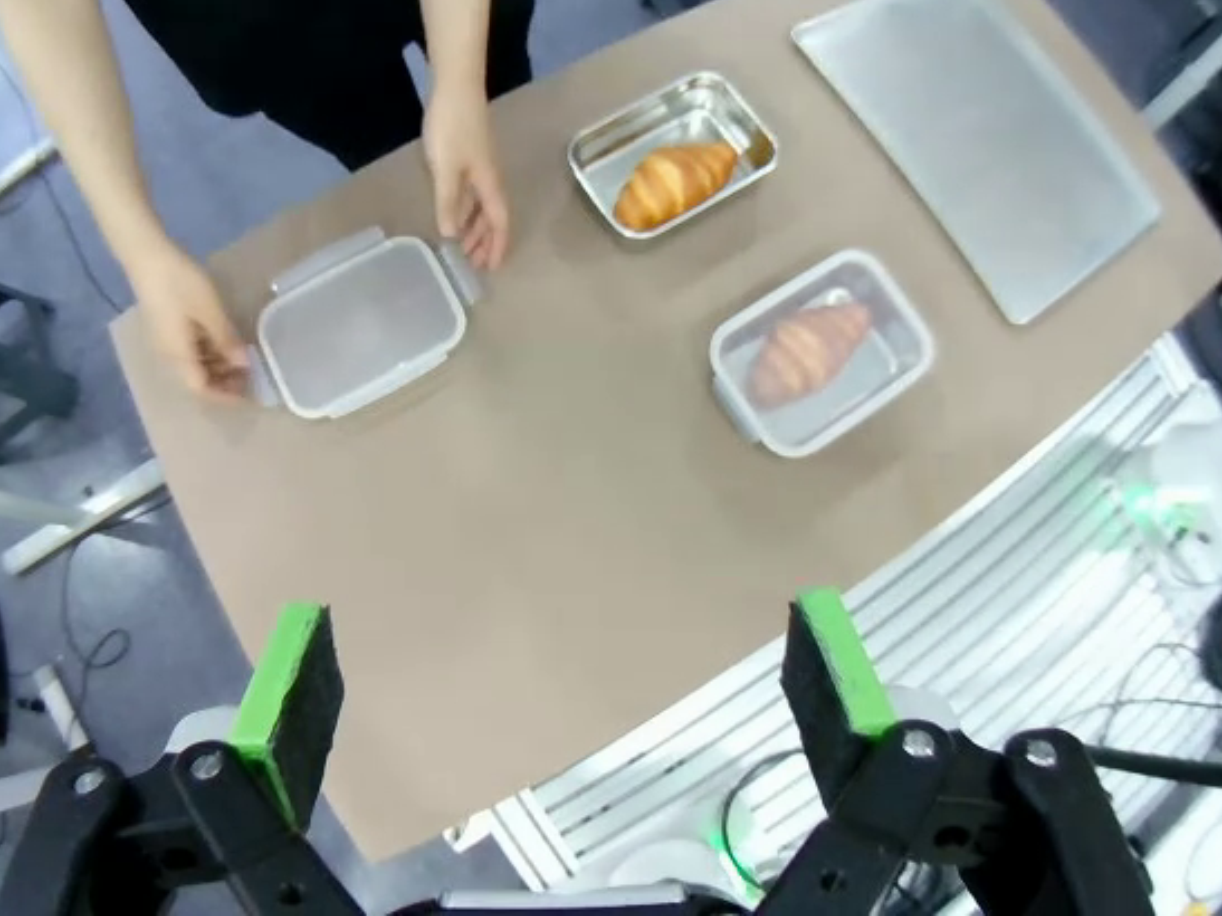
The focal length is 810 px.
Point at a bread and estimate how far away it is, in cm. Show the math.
Location: (675, 177)
Endpoints: (656, 149), (689, 208)
Apparent span = sqrt((689 - 656)**2 + (208 - 149)**2) = 68 px
Actual span ~ 6.5 cm
Depth = focal length * actual span / apparent span = 810 * 6.5 / 68 = 77.4 cm
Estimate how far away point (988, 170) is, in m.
0.789
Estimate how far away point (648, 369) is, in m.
0.740
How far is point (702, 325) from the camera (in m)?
0.750
